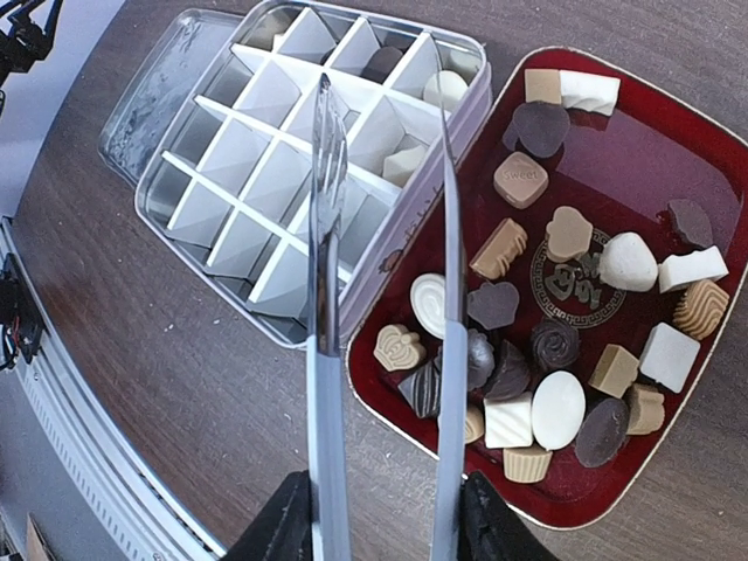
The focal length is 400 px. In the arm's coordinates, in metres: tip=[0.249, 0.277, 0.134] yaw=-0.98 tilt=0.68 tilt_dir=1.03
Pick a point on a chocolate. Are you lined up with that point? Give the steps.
Chocolate: at (601, 437)
Spot straight below the gripper: (458, 416)
Error right in the image ≈ 0.075 m
Error up in the image ≈ -0.013 m
Image right, in the arm's axes = (cos(yaw), sin(yaw)) = (cos(-0.98), sin(-0.98)) = (0.557, -0.830)
Image up, in the arm's axes = (-sin(yaw), cos(yaw)) = (0.830, 0.557)
Move = error right · image right + error up · image up = 0.075 · (0.557, -0.830) + (-0.013) · (0.830, 0.557) = (0.031, -0.069) m
Target = tip + move = (0.249, 0.277) + (0.031, -0.069) = (0.280, 0.208) m
Length of the move = √(0.031² + (-0.069)²) = 0.076 m
Lined up (within 0.02 m)? 0.076 ≥ 0.02, so no
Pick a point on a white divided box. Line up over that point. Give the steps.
White divided box: at (227, 180)
Spot straight below the gripper: (458, 416)
Error right in the image ≈ -0.132 m
Error up in the image ≈ 0.144 m
Image right, in the arm's axes = (cos(yaw), sin(yaw)) = (cos(-0.98), sin(-0.98)) = (0.557, -0.830)
Image up, in the arm's axes = (-sin(yaw), cos(yaw)) = (0.830, 0.557)
Move = error right · image right + error up · image up = -0.132 · (0.557, -0.830) + 0.144 · (0.830, 0.557) = (0.046, 0.190) m
Target = tip + move = (0.249, 0.277) + (0.046, 0.190) = (0.295, 0.467) m
Length of the move = √(0.046² + 0.190²) = 0.195 m
Lined up to begin with (within 0.02 m)? 0.195 ≥ 0.02, so no
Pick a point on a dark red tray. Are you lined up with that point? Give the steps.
Dark red tray: at (639, 158)
Spot straight below the gripper: (458, 416)
Error right in the image ≈ 0.119 m
Error up in the image ≈ 0.136 m
Image right, in the arm's axes = (cos(yaw), sin(yaw)) = (cos(-0.98), sin(-0.98)) = (0.557, -0.830)
Image up, in the arm's axes = (-sin(yaw), cos(yaw)) = (0.830, 0.557)
Move = error right · image right + error up · image up = 0.119 · (0.557, -0.830) + 0.136 · (0.830, 0.557) = (0.179, -0.023) m
Target = tip + move = (0.249, 0.277) + (0.179, -0.023) = (0.428, 0.254) m
Length of the move = √(0.179² + (-0.023)²) = 0.180 m
Lined up (within 0.02 m)? 0.180 ≥ 0.02, so no
